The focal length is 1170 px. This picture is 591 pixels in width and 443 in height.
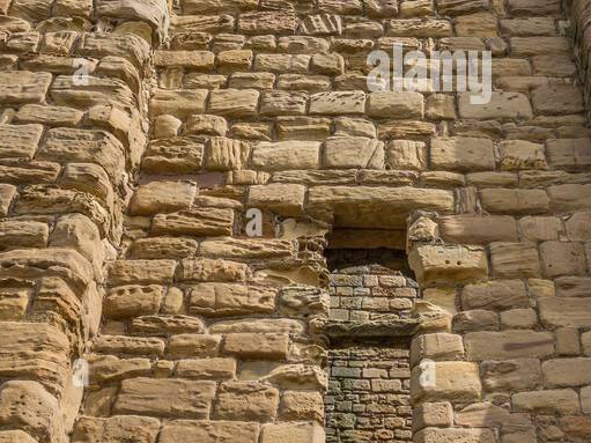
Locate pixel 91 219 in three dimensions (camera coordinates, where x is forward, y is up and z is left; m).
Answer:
(5.91, 0.02, 0.98)

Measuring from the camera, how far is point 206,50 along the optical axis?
745cm

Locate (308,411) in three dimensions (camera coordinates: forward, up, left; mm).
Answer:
(5601, -881, -67)

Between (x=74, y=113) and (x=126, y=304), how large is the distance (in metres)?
1.11

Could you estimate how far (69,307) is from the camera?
5506mm

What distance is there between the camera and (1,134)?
20.5 ft

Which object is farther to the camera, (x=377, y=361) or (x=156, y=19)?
(x=377, y=361)

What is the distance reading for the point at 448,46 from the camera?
742 cm

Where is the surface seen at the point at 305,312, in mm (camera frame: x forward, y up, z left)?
(6014, -458, -58)

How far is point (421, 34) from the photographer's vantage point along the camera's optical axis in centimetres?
750

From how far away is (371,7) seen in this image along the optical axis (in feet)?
25.2

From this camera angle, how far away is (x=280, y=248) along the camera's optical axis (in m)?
6.28

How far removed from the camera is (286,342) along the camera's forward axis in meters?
5.85

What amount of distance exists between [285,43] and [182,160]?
3.97 ft

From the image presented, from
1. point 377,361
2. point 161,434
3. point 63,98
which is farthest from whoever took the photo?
point 377,361

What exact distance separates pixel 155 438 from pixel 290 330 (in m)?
0.86

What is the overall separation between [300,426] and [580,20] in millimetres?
3296

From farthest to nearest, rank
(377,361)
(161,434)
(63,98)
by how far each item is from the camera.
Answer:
(377,361), (63,98), (161,434)

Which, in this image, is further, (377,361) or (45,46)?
(377,361)

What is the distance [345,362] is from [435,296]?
176 inches

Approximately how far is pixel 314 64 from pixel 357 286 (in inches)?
138

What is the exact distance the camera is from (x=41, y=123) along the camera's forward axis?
6.35 meters

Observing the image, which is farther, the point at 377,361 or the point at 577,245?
the point at 377,361
